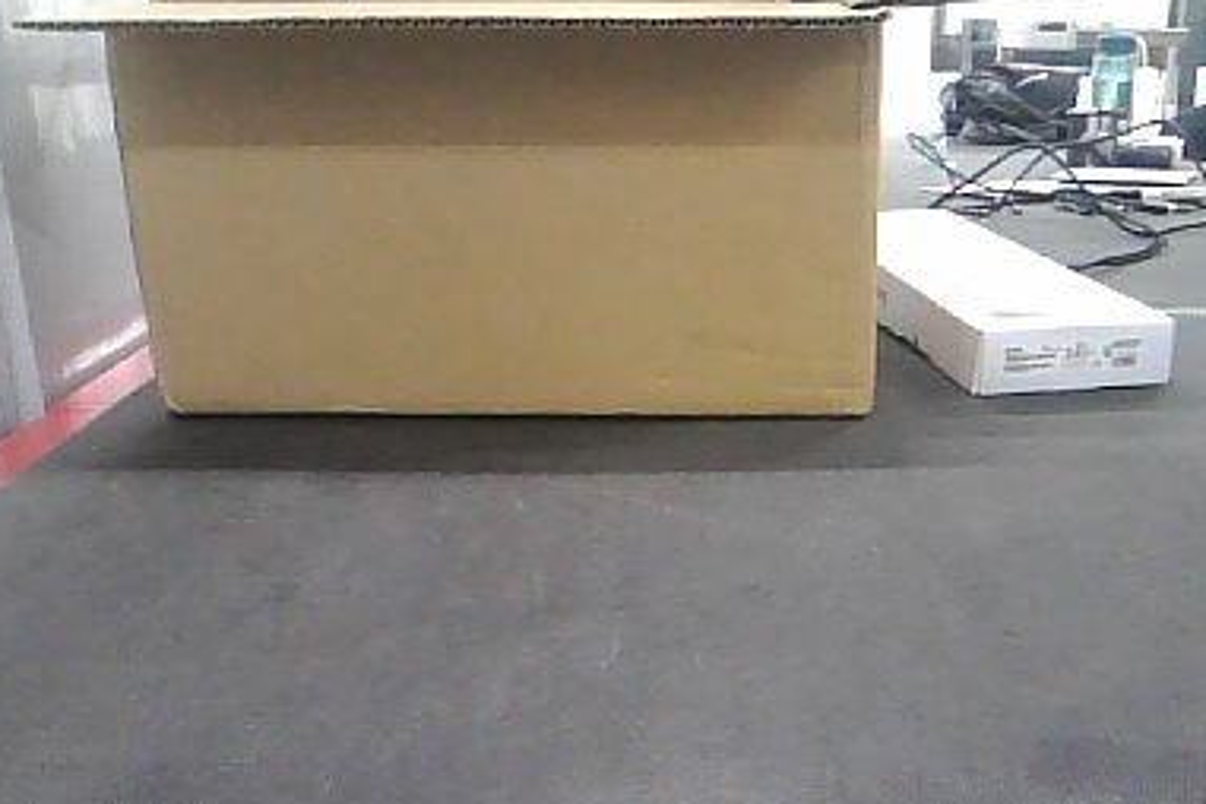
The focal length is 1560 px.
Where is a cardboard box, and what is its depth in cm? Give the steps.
Pixel: (406, 207)
Endpoints: (131, 208), (875, 208)
Size in pixels = 875 - 131 = 744 px
Actual size ≈ 44.4 cm
Depth = focal length * actual size / size in pixels = 1560 * 44.4 / 744 = 93.1 cm
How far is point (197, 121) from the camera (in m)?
0.919
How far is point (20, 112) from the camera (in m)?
1.067
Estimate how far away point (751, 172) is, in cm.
93.3
